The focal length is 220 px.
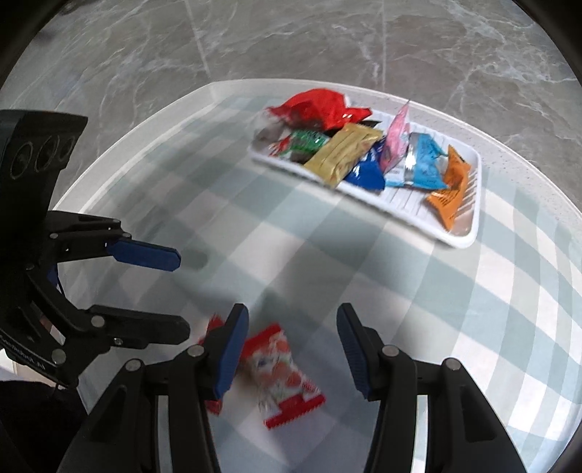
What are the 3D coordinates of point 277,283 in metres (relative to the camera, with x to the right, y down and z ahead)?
(-0.012, 0.027, 0.187)

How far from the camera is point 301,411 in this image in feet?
0.397

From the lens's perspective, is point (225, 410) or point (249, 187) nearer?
point (225, 410)

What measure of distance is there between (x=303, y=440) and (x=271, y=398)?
4.4 cm

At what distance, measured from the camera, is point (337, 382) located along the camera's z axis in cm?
13.8

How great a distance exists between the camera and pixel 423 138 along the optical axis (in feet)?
0.647

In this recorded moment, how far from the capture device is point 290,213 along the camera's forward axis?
22.6cm

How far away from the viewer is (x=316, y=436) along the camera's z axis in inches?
4.61

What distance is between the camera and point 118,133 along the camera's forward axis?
1.130 ft

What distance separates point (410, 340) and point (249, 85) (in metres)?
0.549

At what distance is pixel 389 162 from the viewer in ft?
0.646

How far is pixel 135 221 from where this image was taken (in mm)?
263

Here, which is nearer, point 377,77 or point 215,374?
point 215,374

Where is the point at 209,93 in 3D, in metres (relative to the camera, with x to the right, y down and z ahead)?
(-0.225, -0.431, 0.465)

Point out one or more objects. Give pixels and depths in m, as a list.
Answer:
- red-and-white packet [279,371]: 0.135 m

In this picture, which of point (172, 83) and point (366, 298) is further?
point (172, 83)

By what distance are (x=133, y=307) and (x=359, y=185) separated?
0.888ft

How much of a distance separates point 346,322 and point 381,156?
0.602ft
